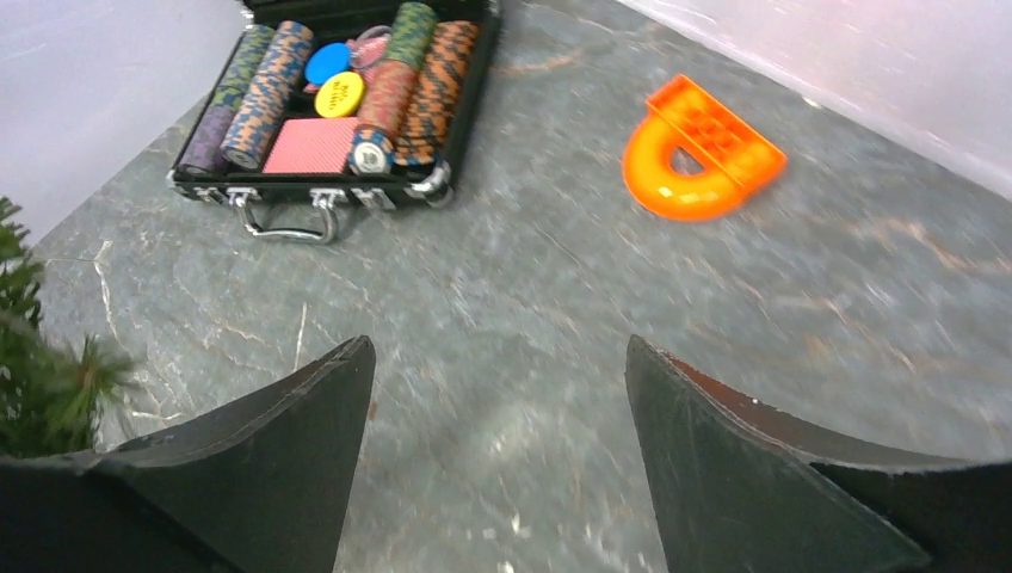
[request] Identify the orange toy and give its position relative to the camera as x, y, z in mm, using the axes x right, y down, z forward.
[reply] (127, -111, 348)
